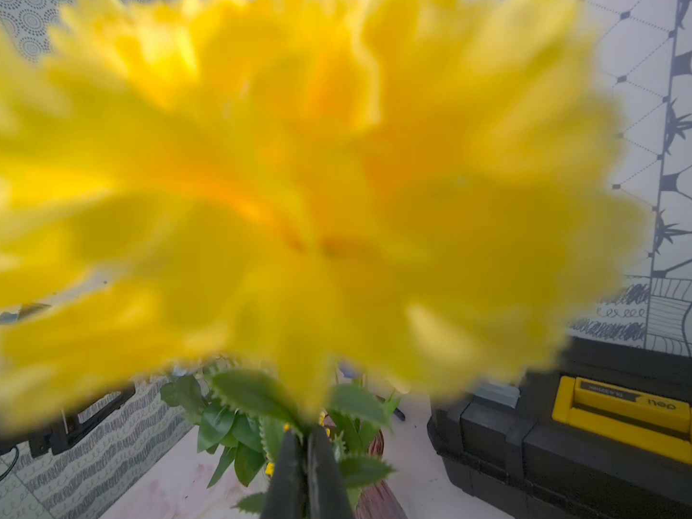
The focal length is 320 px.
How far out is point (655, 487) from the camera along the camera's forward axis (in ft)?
1.16

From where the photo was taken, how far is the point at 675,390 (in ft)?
1.36

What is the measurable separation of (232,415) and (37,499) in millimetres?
571

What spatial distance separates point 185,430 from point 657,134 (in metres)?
1.02

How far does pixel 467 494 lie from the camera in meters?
0.53

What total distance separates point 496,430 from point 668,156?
1.132ft

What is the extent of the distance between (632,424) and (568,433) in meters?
0.06

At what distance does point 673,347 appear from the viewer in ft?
1.60

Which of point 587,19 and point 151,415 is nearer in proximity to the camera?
point 587,19

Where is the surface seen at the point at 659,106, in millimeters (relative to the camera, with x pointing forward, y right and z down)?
(395, 327, -151)

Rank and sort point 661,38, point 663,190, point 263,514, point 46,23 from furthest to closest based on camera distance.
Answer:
point 46,23 > point 663,190 > point 661,38 > point 263,514

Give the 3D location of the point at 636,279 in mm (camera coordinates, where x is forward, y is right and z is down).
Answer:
(476, 367, 24)

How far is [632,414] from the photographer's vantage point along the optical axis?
1.332ft

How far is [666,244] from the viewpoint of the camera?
444 mm

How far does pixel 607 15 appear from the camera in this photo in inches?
15.04

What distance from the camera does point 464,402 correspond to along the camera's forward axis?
0.46 meters

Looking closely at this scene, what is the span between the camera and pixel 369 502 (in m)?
0.40

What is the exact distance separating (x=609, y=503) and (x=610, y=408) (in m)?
0.09

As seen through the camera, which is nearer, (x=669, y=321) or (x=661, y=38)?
(x=661, y=38)

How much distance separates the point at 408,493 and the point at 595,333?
0.37 metres

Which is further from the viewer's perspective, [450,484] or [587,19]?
[450,484]

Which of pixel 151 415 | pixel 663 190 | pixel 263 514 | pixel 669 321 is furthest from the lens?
pixel 151 415

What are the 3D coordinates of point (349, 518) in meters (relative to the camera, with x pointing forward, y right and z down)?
(0.063, 0.000, 0.047)
